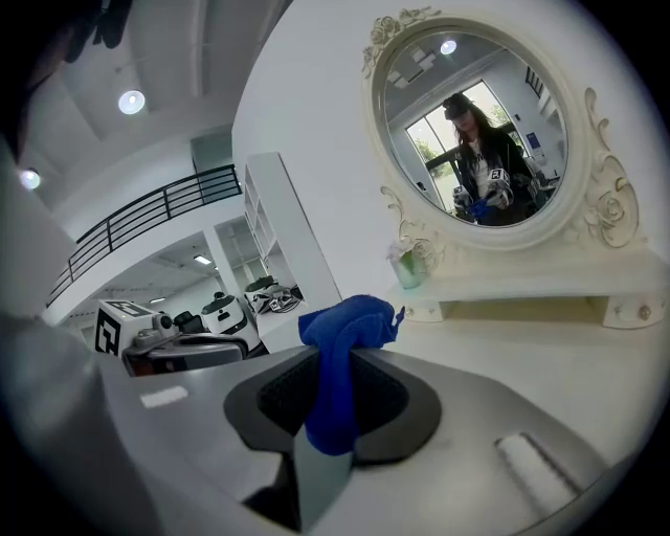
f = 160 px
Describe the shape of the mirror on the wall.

Oval or round

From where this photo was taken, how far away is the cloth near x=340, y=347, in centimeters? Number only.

9.7

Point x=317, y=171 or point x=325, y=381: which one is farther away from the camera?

point x=317, y=171

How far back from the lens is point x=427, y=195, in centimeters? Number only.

38.4

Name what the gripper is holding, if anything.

A blue cloth

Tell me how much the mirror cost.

Can't tell from the photo

